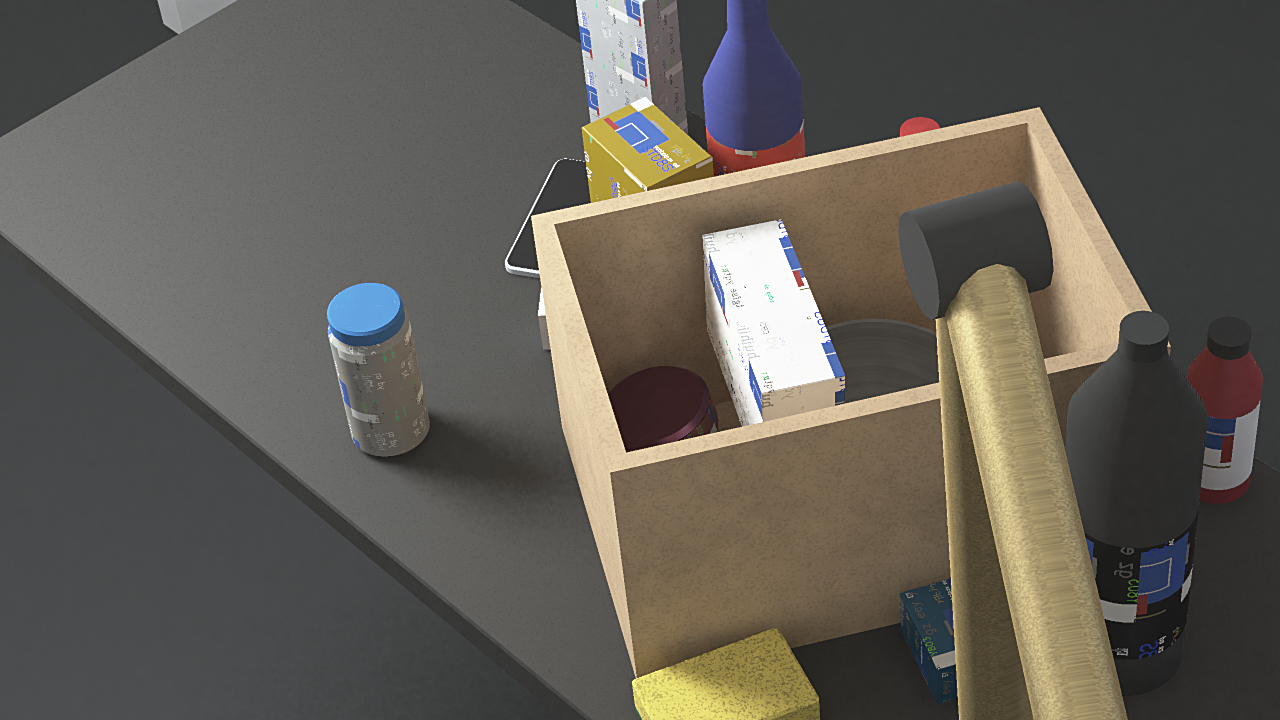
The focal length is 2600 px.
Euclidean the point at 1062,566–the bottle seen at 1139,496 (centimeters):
36
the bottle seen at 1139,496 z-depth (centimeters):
164
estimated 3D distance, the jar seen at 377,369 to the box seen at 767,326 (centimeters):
31
